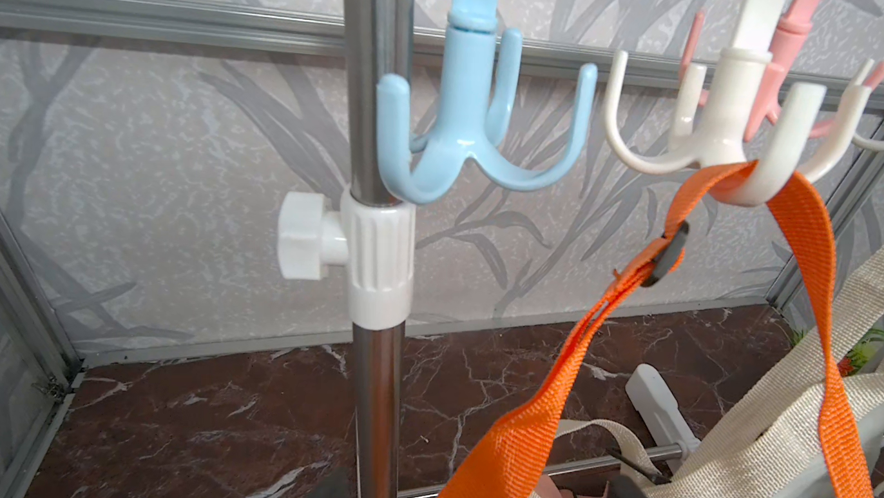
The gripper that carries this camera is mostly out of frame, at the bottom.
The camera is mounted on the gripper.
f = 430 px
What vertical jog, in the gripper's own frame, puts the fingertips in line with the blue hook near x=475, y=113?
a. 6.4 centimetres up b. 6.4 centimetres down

a

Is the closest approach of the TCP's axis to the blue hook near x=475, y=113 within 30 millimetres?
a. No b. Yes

a

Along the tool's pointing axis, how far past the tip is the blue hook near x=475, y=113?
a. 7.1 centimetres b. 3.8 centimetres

a

